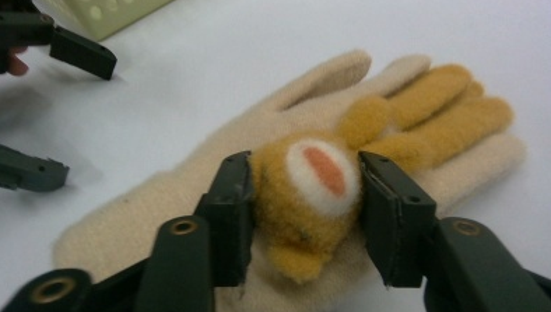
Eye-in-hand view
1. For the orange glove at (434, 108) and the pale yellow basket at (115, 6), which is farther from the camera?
The pale yellow basket
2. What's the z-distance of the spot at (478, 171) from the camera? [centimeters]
11.1 cm
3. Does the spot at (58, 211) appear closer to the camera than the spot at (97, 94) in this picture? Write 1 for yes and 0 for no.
1
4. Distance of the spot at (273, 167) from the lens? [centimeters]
8.4 cm
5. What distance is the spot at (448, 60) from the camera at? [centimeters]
19.1 cm
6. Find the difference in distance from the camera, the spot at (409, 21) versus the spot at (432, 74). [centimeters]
8.4 cm
